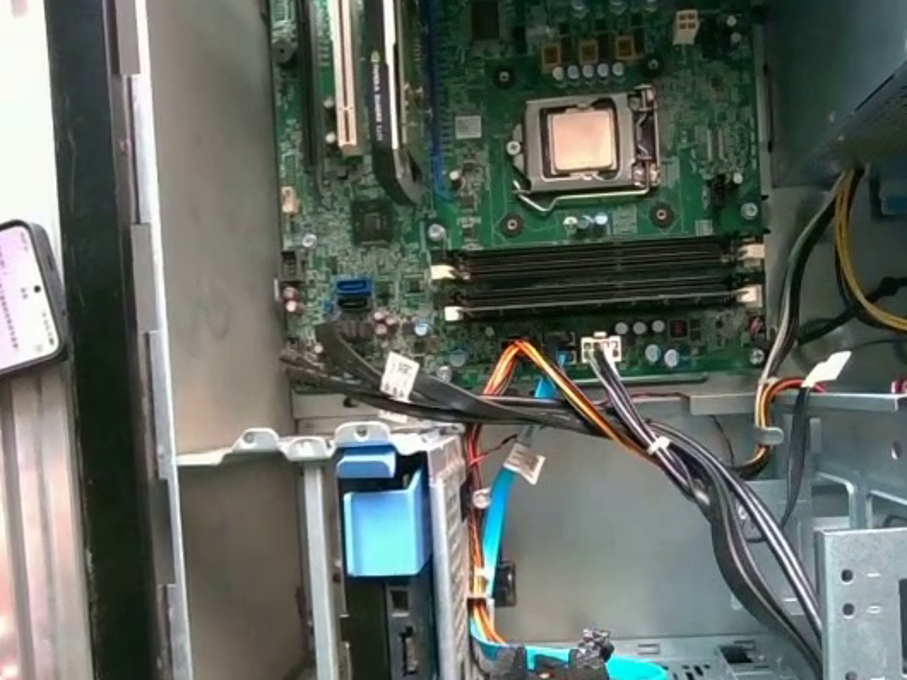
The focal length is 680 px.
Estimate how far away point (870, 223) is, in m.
0.342
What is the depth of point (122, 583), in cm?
19.6
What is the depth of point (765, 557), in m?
0.263
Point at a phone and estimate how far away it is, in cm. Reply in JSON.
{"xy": [4, 300], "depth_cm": 36.4}
